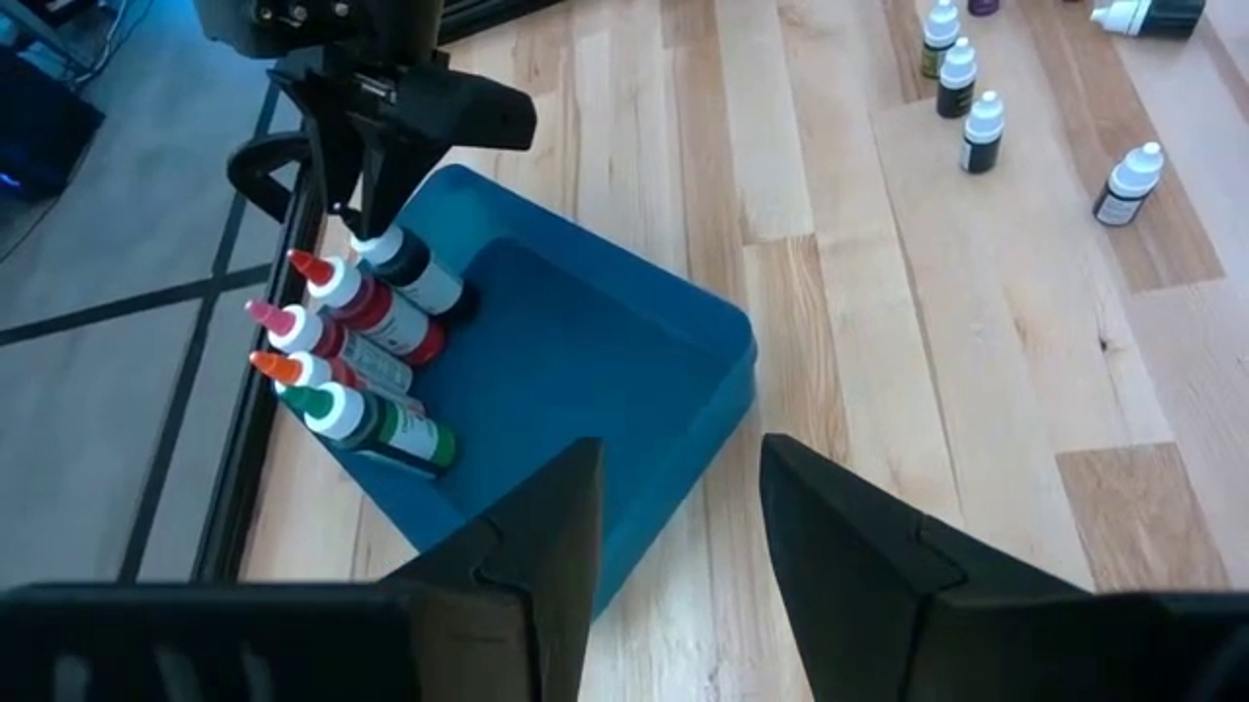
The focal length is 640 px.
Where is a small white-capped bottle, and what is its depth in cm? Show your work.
Position in the image: (1134, 178)
Opposite edges: (1105, 222), (1157, 144)
Apparent size = √((1157 − 1105)² + (222 − 144)²) = 94 px
Physical size ≈ 4.2 cm
Depth = focal length × physical size / apparent size = 640 × 4.2 / 94 = 28.6 cm
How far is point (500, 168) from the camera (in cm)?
49.4
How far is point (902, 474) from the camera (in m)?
0.305
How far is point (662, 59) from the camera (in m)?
0.479
